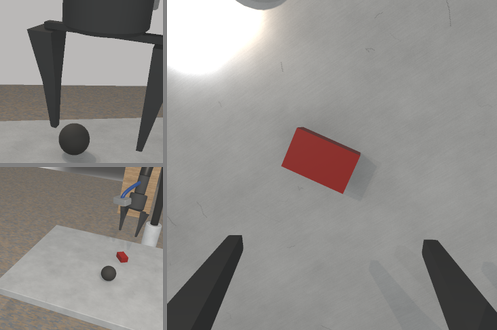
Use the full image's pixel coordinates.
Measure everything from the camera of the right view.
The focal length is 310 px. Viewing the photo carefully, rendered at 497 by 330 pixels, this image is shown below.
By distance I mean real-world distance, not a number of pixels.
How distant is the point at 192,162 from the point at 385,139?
0.162 m

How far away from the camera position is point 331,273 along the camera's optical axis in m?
0.263

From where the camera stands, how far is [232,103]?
25.1 centimetres

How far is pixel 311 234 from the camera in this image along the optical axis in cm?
26.0

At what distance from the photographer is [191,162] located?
0.262 metres

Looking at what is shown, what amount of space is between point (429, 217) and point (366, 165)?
0.216 ft

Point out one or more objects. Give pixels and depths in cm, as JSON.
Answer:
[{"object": "block", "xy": [321, 159], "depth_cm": 22.6}]

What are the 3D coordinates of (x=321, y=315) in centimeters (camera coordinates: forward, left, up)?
(27.0, 1.0, -13.1)

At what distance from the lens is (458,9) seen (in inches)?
8.82

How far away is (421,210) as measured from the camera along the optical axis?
0.248 meters

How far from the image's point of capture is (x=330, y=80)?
24.1 centimetres

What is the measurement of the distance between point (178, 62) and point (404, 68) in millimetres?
180

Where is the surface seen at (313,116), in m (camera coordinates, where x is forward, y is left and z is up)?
(0.246, 0.015, 0.039)

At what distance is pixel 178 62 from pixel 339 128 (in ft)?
0.463

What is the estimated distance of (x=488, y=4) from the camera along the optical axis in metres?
0.222

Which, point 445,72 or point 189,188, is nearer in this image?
point 445,72

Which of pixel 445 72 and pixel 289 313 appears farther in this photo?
pixel 289 313
